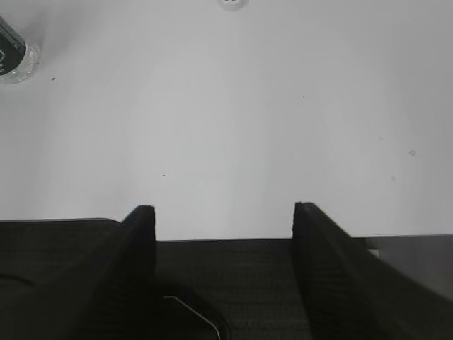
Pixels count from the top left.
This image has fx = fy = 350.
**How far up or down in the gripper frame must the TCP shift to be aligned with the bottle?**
up by 1.5 cm

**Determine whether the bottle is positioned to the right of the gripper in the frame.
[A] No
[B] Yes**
A

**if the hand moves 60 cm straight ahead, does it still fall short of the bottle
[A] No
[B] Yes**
A

